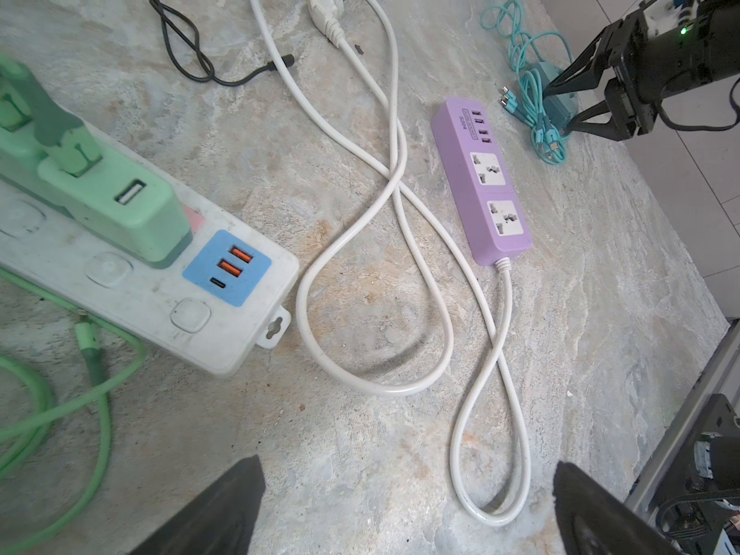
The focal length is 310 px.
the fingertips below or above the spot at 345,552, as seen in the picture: above
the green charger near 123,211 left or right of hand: left
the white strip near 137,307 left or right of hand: left
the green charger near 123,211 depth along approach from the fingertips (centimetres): 7
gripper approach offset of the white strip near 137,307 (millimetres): 77
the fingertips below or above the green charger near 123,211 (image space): below
